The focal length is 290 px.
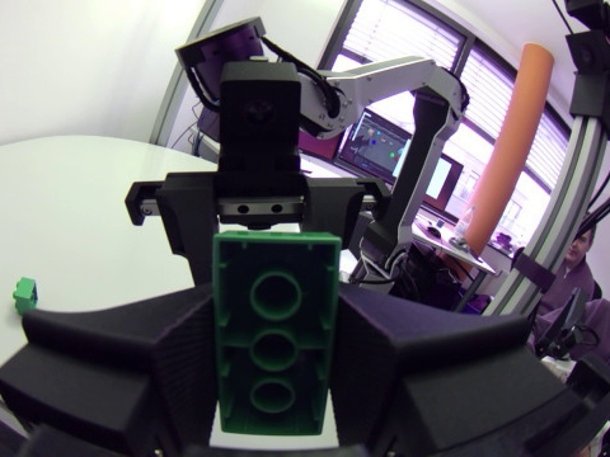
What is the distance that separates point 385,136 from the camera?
1.751 metres

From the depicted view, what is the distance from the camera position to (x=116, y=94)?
81.8cm

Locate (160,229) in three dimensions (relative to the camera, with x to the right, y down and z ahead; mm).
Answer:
(-261, 4, 480)

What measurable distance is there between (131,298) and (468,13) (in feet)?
9.011

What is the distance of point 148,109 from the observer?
3.582 ft

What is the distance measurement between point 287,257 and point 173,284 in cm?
35.1

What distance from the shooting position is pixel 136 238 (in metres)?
0.422

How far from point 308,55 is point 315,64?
9.2 centimetres

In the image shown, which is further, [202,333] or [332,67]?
[332,67]

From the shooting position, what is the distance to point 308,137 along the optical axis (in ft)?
4.977

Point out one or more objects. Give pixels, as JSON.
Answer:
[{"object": "small green brick", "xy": [26, 295]}]

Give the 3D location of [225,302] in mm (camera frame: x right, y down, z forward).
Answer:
(-24, 23, 83)

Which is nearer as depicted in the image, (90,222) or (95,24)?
(90,222)

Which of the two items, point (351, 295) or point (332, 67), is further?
point (332, 67)

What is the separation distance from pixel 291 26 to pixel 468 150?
1907mm

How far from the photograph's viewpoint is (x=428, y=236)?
1.575 meters

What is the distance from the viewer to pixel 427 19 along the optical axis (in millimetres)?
1905

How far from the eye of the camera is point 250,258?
84mm
